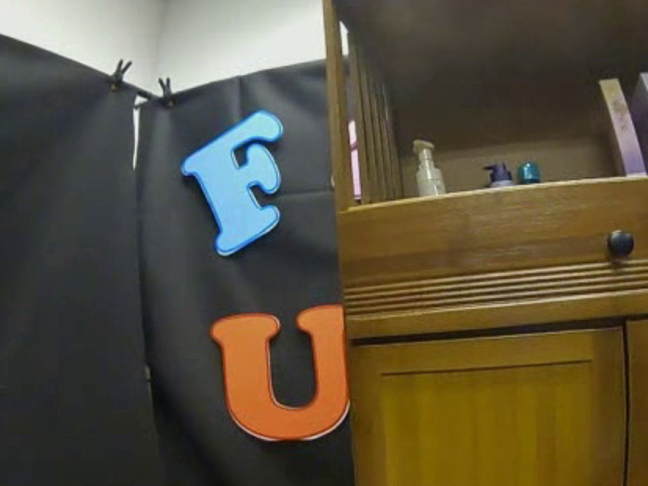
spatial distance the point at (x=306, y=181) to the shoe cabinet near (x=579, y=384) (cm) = 74.5
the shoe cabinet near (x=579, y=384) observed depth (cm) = 39.0
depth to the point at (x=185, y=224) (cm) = 107.1
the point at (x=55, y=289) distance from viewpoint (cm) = 84.5
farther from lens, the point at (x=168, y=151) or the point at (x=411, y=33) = point at (x=168, y=151)
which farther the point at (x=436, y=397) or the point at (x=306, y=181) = point at (x=306, y=181)
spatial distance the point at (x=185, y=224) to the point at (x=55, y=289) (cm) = 33.0
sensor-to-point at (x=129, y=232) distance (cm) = 104.1
